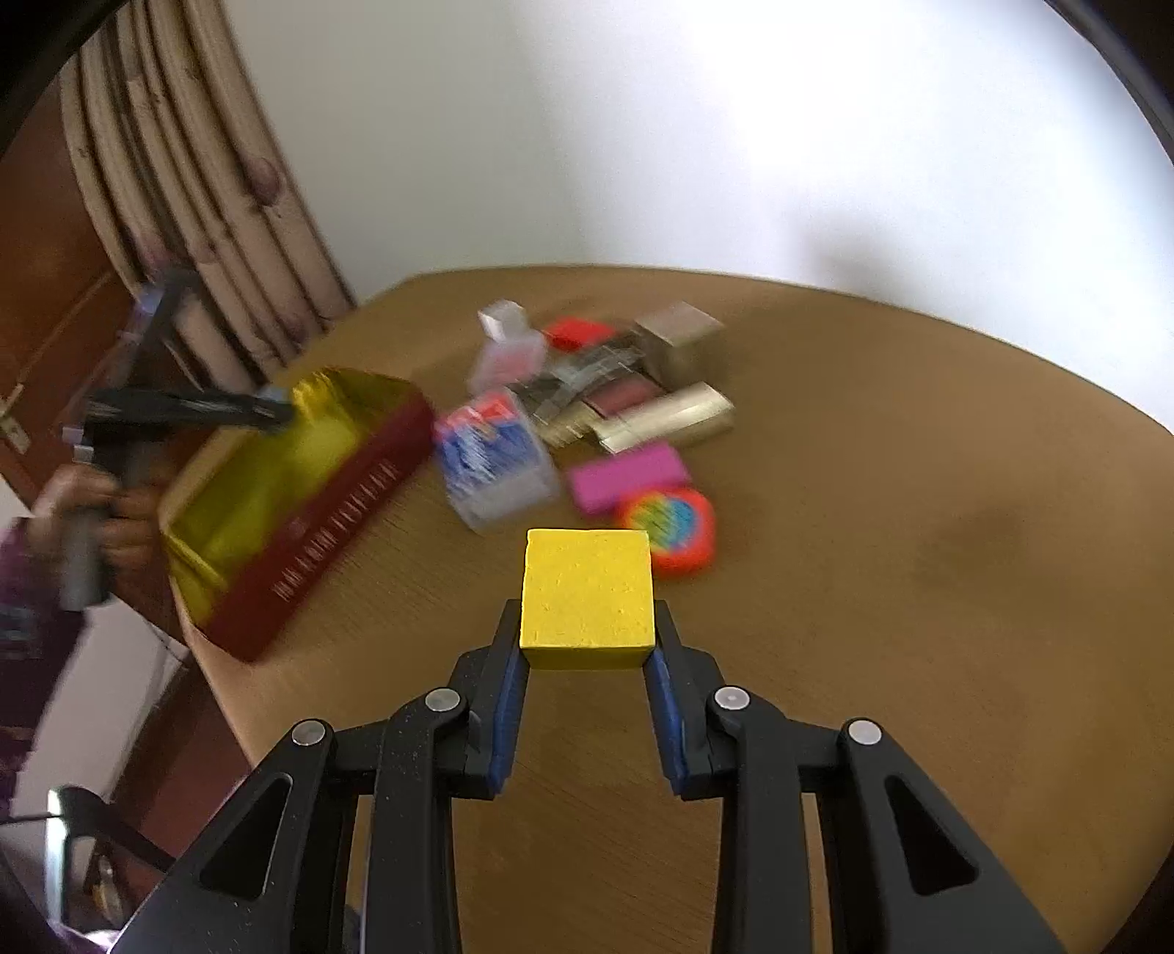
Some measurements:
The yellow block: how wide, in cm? 3.1 cm.
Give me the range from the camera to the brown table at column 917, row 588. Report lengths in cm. 20.7 cm.
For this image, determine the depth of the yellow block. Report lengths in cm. 10.6 cm.
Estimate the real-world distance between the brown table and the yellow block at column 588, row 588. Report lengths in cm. 21.6 cm.
